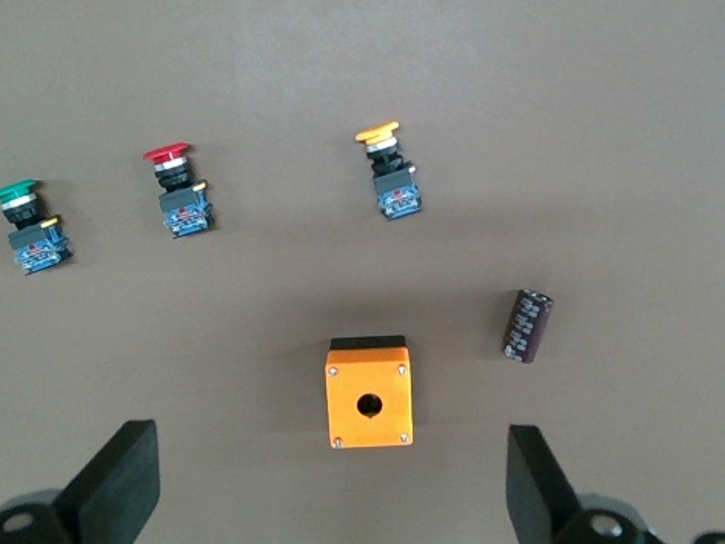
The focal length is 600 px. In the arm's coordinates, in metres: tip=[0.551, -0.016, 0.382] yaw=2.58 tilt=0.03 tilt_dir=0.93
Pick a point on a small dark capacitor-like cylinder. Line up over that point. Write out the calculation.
Small dark capacitor-like cylinder: at (533, 305)
Where the gripper would land: (362, 227)
Gap right in the image ≈ 0.152 m
Gap up in the image ≈ -0.071 m
Image right, in the arm's axes = (cos(yaw), sin(yaw)) = (cos(2.58), sin(2.58)) = (-0.846, 0.533)
Image up, in the arm's axes = (-sin(yaw), cos(yaw)) = (-0.533, -0.846)
Move = gap right · image right + gap up · image up = 0.152 · (-0.846, 0.533) + (-0.071) · (-0.533, -0.846) = (-0.091, 0.141) m
Goal = tip + move = (0.551, -0.016) + (-0.091, 0.141) = (0.460, 0.125) m
Length of the move = √((-0.091)² + 0.141²) = 0.168 m
Already lined up (within 0.02 m)? 0.168 ≥ 0.02, so no
